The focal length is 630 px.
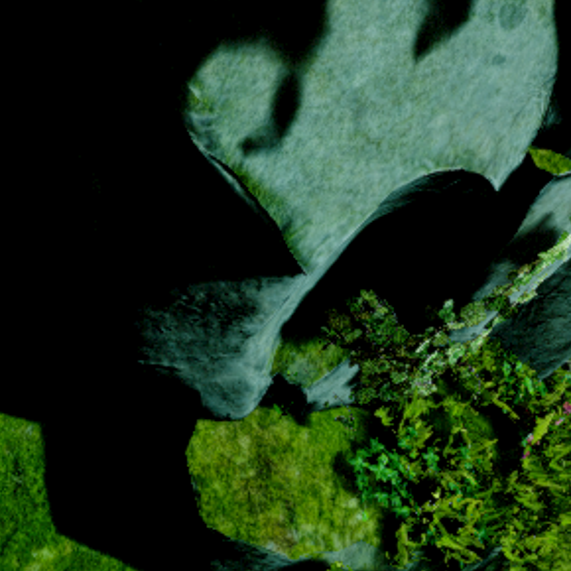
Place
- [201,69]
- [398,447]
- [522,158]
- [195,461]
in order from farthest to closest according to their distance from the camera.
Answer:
[398,447], [195,461], [522,158], [201,69]

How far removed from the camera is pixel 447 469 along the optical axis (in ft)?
15.6

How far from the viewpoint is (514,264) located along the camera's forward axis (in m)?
3.80

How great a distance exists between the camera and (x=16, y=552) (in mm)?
4358

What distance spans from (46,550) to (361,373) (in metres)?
2.49

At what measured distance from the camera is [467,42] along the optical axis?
2667 millimetres

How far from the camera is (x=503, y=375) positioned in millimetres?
5644

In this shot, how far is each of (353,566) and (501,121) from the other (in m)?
3.08

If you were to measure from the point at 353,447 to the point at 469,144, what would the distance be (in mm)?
2524

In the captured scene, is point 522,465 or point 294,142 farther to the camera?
point 522,465

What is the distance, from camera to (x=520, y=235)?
11.7 ft

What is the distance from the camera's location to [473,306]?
13.3 ft

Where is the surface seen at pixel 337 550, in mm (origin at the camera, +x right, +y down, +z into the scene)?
(367, 1792, 4218)

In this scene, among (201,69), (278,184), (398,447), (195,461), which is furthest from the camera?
(398,447)

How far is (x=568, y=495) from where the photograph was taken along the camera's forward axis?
5.16m

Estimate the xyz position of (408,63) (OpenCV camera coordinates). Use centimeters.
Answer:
(51, -91, 257)

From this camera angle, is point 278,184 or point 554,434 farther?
point 554,434

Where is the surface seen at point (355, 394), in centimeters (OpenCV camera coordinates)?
(55, 83, 474)

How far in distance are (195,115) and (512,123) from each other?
167 cm

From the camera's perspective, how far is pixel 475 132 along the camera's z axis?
9.81 ft

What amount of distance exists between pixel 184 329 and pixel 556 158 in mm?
2241

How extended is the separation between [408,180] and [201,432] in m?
2.39
